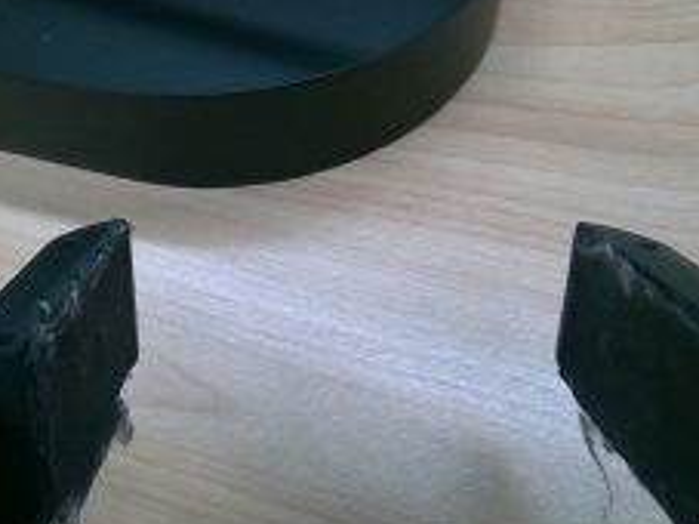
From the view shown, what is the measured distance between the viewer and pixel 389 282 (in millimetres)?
143

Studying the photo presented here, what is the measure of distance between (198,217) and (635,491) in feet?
0.336

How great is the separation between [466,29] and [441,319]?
66 mm

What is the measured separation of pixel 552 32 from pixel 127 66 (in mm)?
116

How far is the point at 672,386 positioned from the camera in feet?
0.257

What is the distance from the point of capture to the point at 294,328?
0.137m

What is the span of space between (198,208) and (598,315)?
0.093 meters

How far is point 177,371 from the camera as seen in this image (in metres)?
0.132

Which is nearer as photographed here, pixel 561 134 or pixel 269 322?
pixel 269 322

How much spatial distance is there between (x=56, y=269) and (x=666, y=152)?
5.52 inches

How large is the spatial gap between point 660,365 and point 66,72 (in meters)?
0.159

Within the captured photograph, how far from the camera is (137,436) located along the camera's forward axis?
0.125 metres

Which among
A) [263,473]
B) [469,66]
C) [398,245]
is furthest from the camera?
[469,66]

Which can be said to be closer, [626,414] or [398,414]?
[626,414]

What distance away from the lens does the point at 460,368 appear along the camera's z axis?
0.133 meters

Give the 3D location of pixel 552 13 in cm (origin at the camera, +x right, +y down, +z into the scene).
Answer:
(5.6, -6.9, 18.9)

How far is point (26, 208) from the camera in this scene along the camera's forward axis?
15.2 cm

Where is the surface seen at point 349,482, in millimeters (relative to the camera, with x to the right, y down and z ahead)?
(0, 39, 121)

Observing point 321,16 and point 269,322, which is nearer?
point 269,322

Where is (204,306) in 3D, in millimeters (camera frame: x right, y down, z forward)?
(-31, 9, 139)

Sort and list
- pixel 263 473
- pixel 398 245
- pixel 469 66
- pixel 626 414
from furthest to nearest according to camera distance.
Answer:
pixel 469 66, pixel 398 245, pixel 263 473, pixel 626 414

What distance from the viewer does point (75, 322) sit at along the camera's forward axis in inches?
2.97

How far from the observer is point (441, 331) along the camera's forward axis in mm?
137
